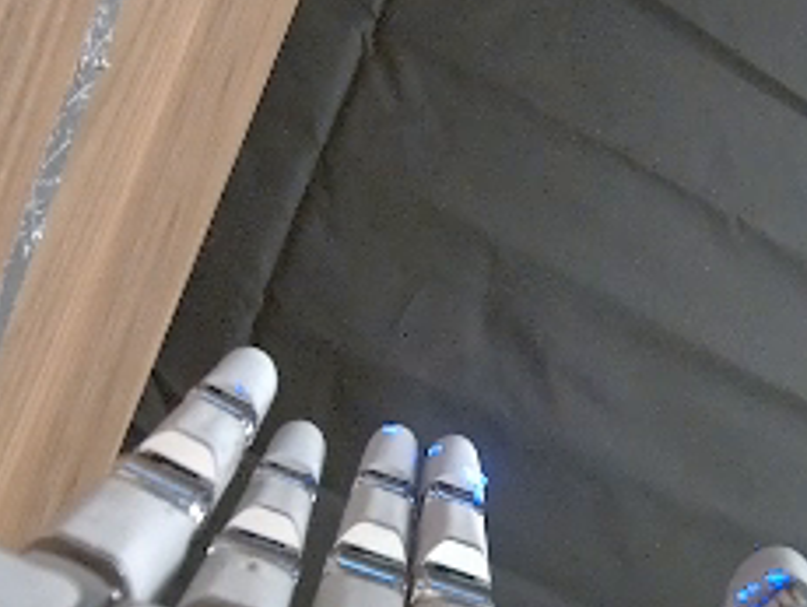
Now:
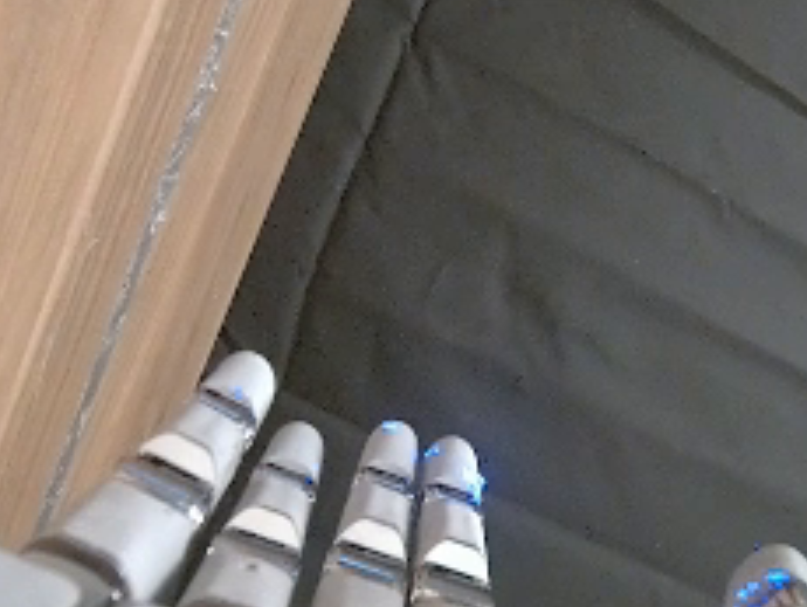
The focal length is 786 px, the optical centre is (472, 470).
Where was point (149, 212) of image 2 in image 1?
[20, 224]
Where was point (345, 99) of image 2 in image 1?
[297, 104]
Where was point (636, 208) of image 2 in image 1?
[633, 228]
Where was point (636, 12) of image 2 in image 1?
[630, 6]
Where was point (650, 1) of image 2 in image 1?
out of view
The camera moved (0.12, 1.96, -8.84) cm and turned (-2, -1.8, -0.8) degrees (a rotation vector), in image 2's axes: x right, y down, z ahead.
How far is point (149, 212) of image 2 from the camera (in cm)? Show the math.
Same point in image 1: (20, 224)
Lens distortion: small, but non-square pixels can throw off triangulation
Estimated depth ≈ 37.3 cm
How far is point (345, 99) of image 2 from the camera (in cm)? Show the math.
Same point in image 1: (297, 104)
Lens distortion: small, but non-square pixels can throw off triangulation
Estimated depth ≈ 61.3 cm
